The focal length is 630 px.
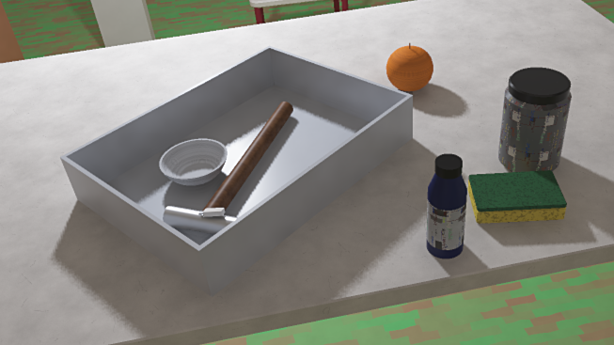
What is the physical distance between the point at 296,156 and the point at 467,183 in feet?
0.83

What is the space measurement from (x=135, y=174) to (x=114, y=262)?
0.18 meters

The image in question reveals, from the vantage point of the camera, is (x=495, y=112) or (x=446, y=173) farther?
(x=495, y=112)

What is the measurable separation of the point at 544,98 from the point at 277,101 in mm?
456

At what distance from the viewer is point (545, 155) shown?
82.1cm

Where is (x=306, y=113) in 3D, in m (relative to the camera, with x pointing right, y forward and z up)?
(-0.001, 1.030, 0.097)

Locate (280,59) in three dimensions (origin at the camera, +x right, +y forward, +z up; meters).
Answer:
(-0.045, 1.069, 0.192)

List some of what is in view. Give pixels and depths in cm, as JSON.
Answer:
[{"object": "hammer", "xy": [231, 181], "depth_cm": 86.0}, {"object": "sponge", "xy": [516, 196], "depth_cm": 77.9}, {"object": "bowl", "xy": [194, 162], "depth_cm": 93.9}, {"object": "bottle", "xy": [447, 208], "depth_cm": 69.5}]

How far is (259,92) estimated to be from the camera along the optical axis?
43.11 inches

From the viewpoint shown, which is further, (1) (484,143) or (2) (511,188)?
(1) (484,143)

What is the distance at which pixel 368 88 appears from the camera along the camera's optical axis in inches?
37.58

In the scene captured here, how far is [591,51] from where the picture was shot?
111.1 centimetres

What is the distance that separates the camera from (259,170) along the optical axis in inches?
36.05

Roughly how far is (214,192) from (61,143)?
317 mm

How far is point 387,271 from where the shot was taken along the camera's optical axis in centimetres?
73.6

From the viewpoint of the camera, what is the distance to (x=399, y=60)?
3.339 ft

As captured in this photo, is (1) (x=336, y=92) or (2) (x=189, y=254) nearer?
(2) (x=189, y=254)

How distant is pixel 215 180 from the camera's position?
35.67 inches
